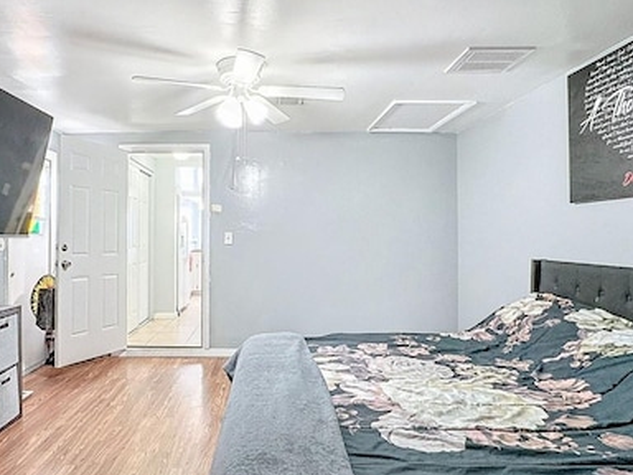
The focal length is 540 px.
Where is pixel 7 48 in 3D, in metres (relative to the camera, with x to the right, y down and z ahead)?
(-1.70, -1.04, 2.78)

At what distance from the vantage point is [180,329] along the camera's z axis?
660 cm

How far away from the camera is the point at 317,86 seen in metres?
3.50

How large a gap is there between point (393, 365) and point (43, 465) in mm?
1848

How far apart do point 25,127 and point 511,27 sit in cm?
272

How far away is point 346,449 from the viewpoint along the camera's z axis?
1527mm

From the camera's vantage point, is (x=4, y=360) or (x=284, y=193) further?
(x=284, y=193)

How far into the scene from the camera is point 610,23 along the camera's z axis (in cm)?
270

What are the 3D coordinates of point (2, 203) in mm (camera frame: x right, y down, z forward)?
(-1894, -203, 3045)

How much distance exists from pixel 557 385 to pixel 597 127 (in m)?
1.62

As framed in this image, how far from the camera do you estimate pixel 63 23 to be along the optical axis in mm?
2471

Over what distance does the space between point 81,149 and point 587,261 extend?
3903mm

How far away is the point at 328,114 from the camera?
175 inches

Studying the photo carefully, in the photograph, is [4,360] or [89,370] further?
[89,370]

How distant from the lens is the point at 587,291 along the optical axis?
3.06m

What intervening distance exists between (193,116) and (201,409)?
7.82 feet

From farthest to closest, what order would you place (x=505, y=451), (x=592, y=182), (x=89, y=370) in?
(x=89, y=370)
(x=592, y=182)
(x=505, y=451)

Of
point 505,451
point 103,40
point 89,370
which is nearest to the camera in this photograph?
point 505,451

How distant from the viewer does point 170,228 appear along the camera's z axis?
7.54 metres

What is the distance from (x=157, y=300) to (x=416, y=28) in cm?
590

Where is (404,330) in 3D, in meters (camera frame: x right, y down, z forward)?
(0.82, 0.89, 5.24)

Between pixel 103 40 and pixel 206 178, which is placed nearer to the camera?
pixel 103 40

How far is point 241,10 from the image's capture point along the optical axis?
2.37m
